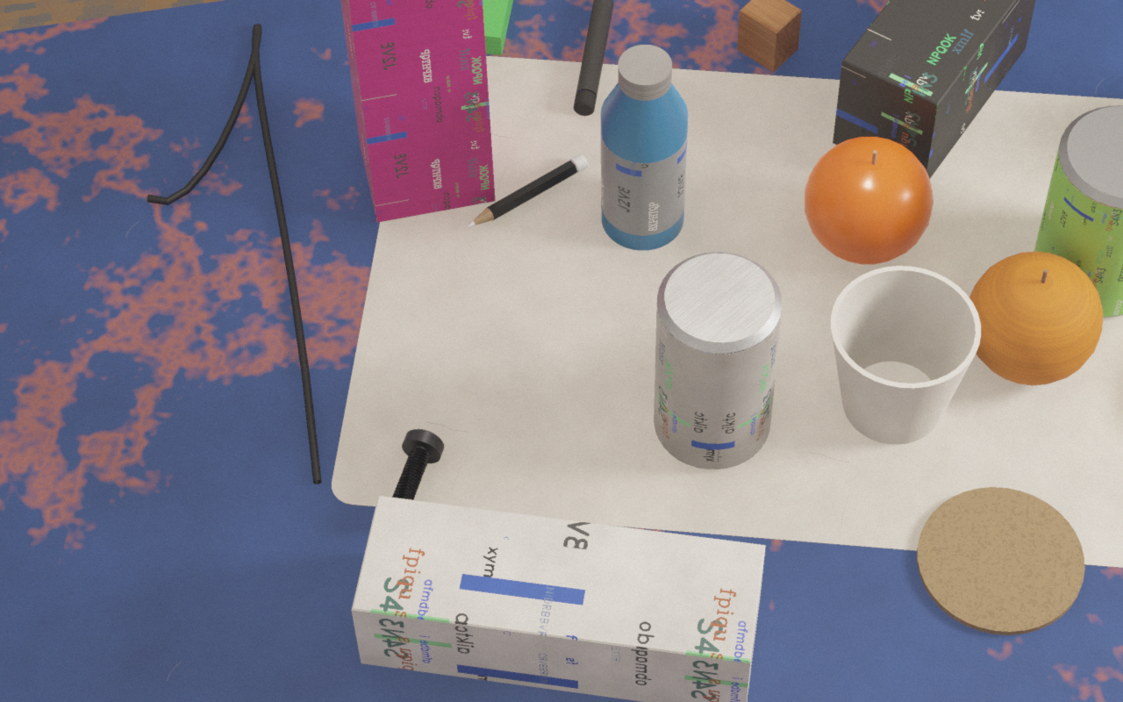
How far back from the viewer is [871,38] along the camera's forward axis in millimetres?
1441

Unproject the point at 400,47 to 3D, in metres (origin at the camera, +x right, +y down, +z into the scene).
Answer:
(-0.089, -0.167, 1.345)

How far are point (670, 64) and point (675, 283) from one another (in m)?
0.14

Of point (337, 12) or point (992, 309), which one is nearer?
point (992, 309)

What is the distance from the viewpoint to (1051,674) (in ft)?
4.22

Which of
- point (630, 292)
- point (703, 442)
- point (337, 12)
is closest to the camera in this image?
point (703, 442)

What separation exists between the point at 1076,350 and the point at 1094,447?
0.06 metres

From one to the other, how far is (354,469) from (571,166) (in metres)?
0.24

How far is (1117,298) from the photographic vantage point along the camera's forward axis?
139.7cm

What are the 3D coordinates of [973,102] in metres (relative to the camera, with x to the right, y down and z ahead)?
(0.251, -0.151, 1.482)

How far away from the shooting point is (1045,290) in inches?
52.87

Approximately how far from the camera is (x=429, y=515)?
4.195 feet

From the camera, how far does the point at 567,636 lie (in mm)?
1237

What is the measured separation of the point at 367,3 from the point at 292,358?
22.2 cm

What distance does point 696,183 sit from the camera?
4.853 feet

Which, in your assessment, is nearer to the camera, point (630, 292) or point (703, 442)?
point (703, 442)

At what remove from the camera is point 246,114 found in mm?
1517
